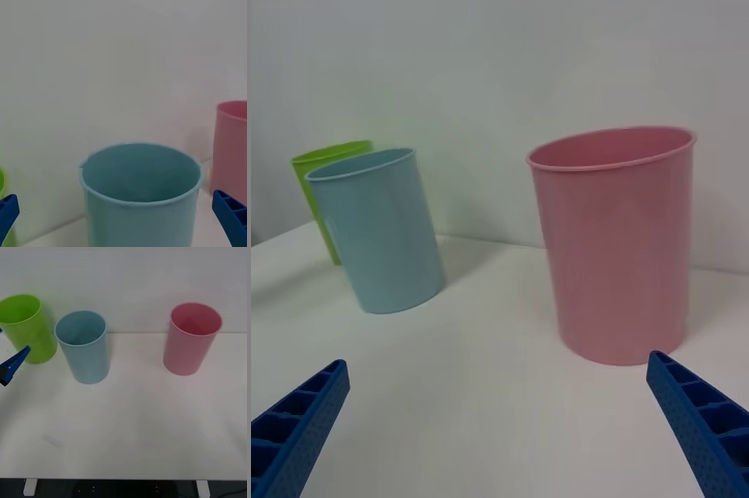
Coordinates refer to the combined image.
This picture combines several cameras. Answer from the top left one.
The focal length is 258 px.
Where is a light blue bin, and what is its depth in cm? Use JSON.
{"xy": [139, 230], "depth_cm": 28.9}
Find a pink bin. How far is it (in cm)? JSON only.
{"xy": [243, 152], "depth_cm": 53.9}
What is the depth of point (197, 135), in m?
0.730
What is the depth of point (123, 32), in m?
0.513
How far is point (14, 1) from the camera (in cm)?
39.3
